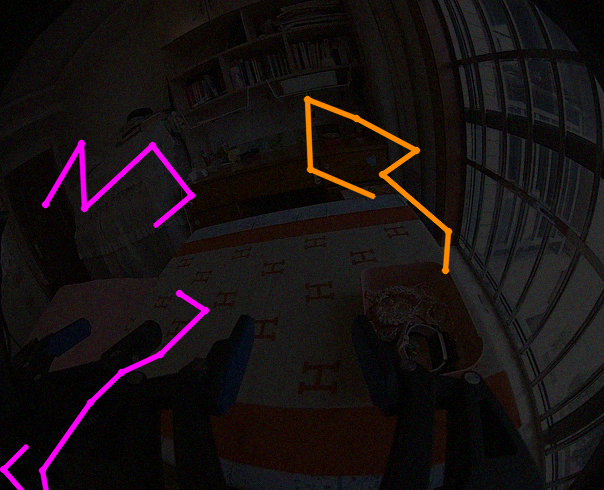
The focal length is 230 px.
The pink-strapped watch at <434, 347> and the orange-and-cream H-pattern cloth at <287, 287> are 25.5 cm apart.
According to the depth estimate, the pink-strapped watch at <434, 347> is 22.0 cm from the camera.
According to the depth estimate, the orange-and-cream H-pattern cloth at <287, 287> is 39.5 cm from the camera.
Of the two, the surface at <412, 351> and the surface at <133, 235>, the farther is the surface at <133, 235>.
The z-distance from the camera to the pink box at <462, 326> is 22.3 cm.
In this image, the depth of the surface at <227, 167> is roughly 125.4 cm.
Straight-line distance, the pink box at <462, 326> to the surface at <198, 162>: 163.5 cm.
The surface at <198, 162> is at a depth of 136.2 cm.
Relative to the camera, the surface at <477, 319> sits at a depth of 24.1 cm.
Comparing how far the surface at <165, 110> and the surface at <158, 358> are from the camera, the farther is the surface at <165, 110>.
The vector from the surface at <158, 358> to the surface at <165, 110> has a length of 155.2 cm.
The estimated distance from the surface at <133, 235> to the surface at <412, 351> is 169.5 cm.
